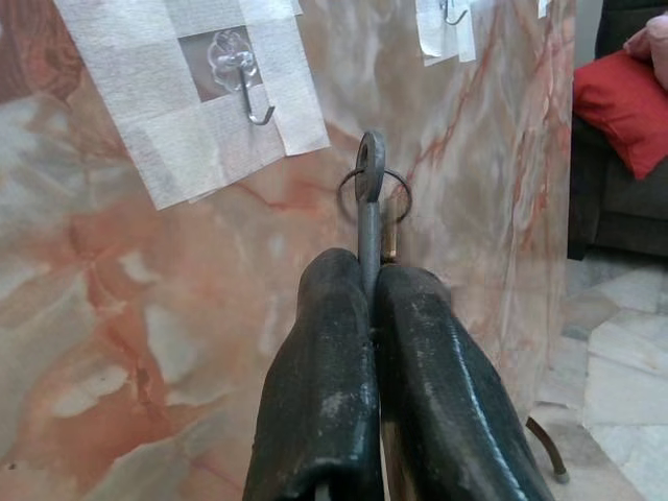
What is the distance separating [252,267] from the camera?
0.193 m

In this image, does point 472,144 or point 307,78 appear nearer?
point 307,78

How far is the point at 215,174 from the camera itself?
0.171 metres

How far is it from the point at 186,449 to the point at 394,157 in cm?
19.7

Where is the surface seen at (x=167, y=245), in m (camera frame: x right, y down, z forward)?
(-0.065, -0.002, 0.160)

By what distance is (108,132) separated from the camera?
5.45 inches

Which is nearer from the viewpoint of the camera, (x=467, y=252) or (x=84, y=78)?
(x=84, y=78)

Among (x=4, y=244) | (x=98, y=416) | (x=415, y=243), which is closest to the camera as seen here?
(x=4, y=244)

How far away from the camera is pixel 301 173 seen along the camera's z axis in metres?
0.208

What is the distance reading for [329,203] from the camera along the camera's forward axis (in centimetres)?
22.8

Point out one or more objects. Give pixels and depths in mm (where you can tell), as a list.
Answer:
- keys (372, 188): 98 mm
- clear hook (247, 82)

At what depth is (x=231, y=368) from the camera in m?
0.192

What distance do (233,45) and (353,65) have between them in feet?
0.256

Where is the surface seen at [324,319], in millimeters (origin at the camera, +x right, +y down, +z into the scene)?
(-2, 11, 66)

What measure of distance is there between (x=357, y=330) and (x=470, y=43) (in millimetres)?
337

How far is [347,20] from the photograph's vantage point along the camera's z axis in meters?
0.217

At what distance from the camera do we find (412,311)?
6.9 cm

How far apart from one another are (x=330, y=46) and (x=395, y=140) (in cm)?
7.7
